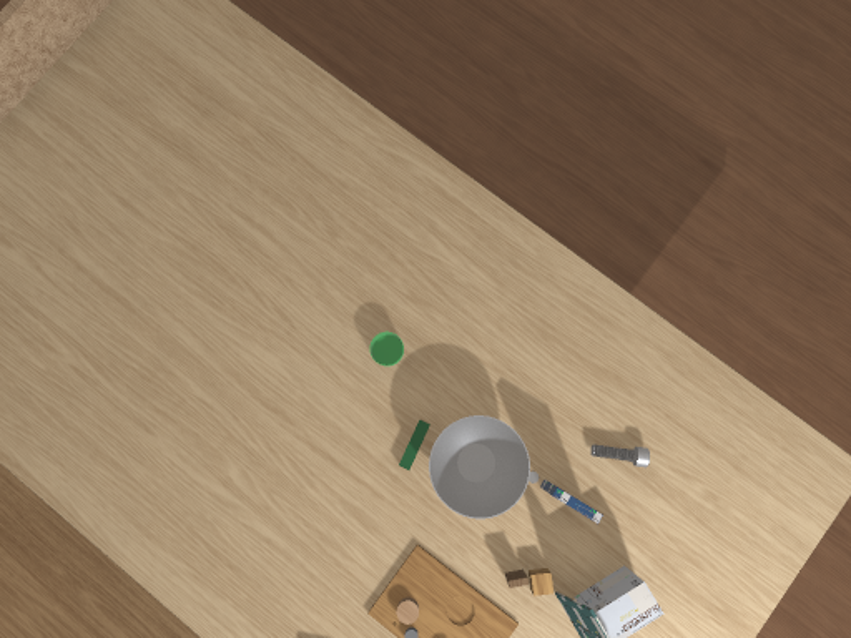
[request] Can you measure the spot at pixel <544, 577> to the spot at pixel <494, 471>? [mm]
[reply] 175
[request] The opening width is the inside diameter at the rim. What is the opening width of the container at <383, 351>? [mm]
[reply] 54
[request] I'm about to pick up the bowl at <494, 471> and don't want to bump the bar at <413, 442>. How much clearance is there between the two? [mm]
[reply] 37
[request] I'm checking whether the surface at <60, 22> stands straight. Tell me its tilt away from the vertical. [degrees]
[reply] 0
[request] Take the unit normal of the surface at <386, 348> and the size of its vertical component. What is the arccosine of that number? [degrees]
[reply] 1
